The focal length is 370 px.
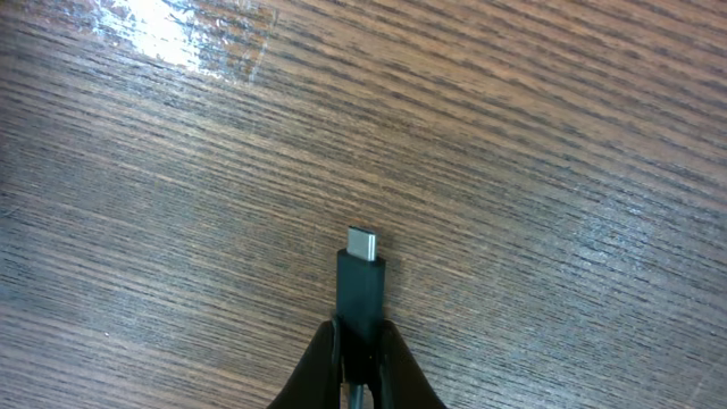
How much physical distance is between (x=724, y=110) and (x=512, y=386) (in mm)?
85

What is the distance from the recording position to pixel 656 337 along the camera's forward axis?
0.10 m

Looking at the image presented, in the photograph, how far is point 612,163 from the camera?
3.48 inches

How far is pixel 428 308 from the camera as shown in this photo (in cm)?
9.7

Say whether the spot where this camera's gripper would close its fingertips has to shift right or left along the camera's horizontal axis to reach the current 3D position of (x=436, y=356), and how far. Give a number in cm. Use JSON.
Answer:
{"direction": "right", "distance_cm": 2.1}

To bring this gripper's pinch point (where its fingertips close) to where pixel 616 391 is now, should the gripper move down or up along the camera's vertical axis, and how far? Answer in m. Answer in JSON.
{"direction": "down", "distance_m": 0.017}

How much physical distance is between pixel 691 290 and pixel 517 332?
0.05m

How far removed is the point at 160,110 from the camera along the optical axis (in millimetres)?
87

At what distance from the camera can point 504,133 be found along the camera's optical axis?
0.286 feet

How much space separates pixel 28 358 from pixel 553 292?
0.14m

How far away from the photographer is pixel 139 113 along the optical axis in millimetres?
87

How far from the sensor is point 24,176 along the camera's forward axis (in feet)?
0.30

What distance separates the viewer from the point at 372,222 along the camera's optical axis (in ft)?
0.30

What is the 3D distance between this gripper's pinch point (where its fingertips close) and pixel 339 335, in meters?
0.01

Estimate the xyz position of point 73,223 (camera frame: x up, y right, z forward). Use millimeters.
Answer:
(-5, -74, 94)

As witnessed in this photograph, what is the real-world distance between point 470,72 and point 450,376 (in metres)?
0.08

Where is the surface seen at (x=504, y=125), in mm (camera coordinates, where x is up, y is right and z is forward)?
(18, 34, 87)

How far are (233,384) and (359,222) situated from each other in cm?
5.9

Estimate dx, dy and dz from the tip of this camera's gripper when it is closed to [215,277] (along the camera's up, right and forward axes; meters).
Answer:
(0.015, -0.038, 0.001)

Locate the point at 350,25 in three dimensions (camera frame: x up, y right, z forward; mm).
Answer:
(40, -2, 83)

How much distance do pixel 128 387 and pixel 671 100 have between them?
0.522 ft

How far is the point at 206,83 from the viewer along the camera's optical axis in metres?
0.09
